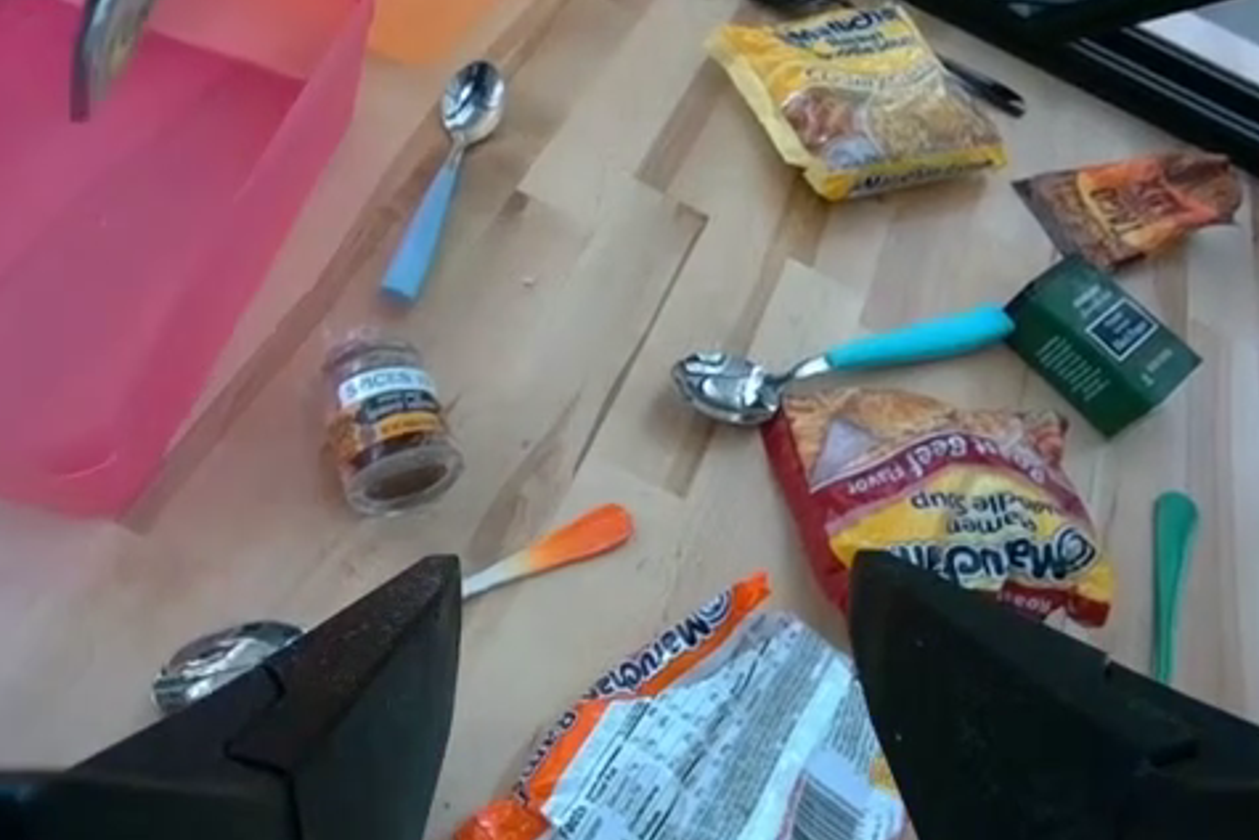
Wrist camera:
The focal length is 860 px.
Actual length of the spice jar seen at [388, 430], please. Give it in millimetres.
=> ~62 mm.
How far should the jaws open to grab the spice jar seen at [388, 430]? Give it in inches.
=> ~1.6 in.
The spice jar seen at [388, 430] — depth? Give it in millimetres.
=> ~285 mm.
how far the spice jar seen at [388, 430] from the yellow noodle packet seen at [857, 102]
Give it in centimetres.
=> ~31.7 cm.
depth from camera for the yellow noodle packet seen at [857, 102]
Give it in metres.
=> ~0.449 m.
